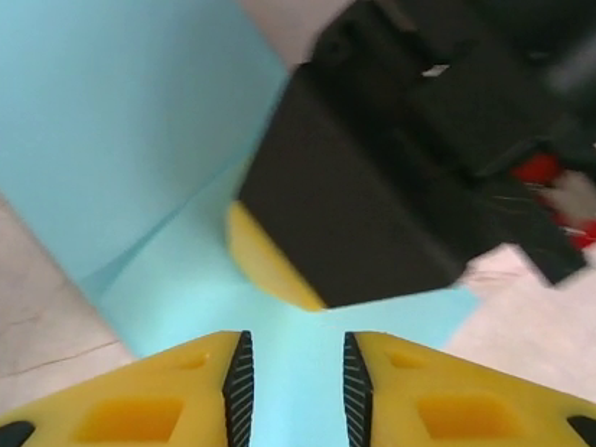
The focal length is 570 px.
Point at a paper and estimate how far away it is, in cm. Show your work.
Position in the image: (62, 28)
Endpoints: (55, 258), (283, 70)
Apparent size = √((283 - 55)² + (258 - 70)²) = 296 px
Actual size ≈ 9.3 cm
Distance from the camera = focal length × actual size / apparent size = 570 × 9.3 / 296 = 17.9 cm
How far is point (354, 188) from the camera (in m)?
0.126
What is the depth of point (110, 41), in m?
0.174
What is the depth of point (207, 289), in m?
0.170
